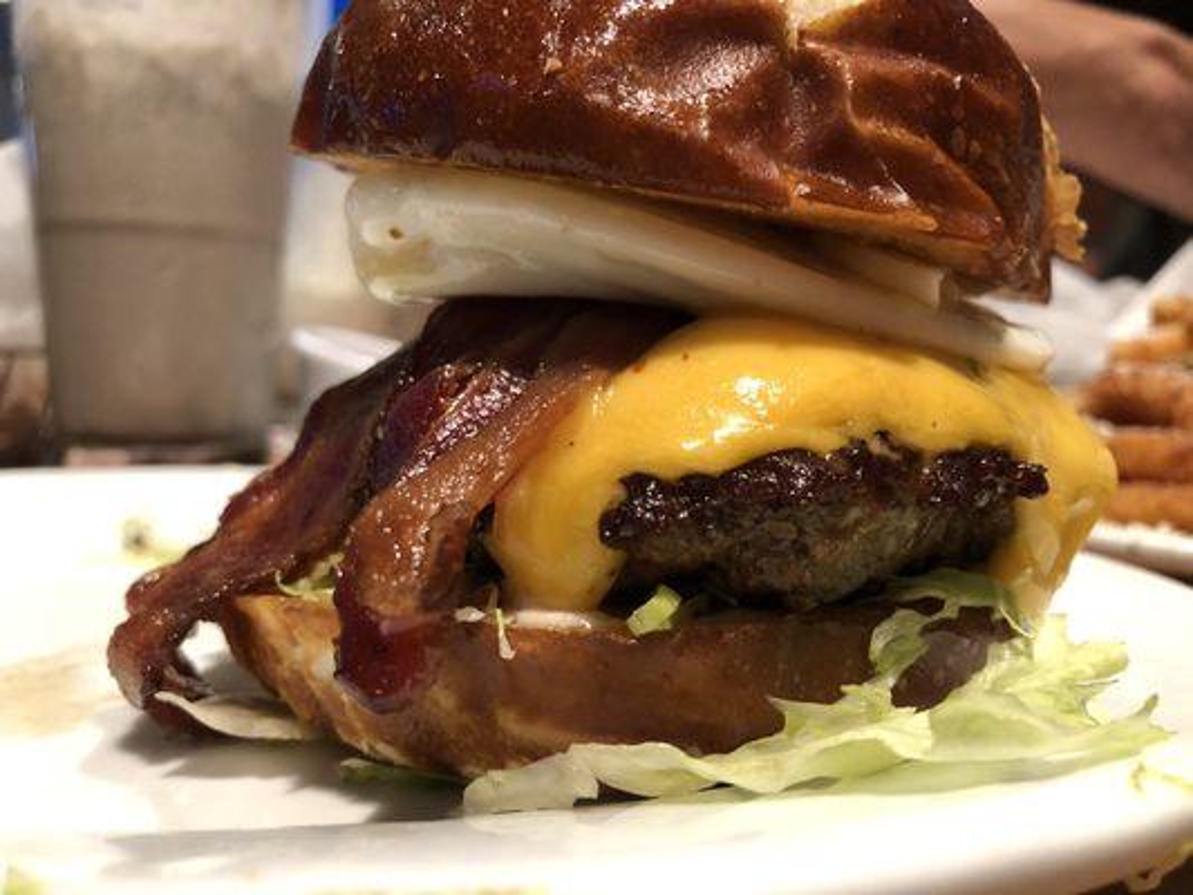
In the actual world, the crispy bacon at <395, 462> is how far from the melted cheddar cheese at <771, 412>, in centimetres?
Around 5.6 cm.

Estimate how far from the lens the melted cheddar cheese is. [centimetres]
Roughly 28.3 cm.

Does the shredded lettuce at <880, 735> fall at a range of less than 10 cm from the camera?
no

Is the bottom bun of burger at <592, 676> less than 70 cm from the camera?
yes

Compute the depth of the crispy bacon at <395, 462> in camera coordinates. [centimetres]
About 30.3 cm.

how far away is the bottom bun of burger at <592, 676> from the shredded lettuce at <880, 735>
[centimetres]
Just about 4.0 cm.

